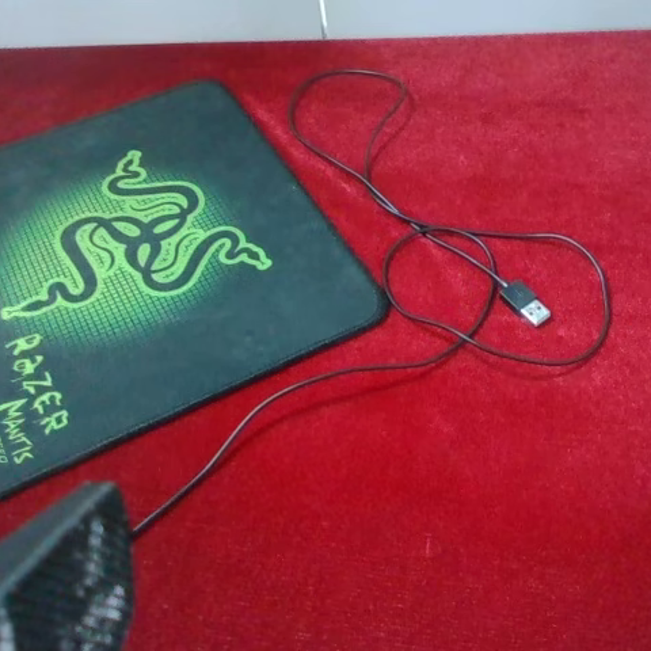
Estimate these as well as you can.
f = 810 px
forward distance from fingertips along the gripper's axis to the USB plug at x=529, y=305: 0.33 m
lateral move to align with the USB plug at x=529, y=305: 0.06 m to the right
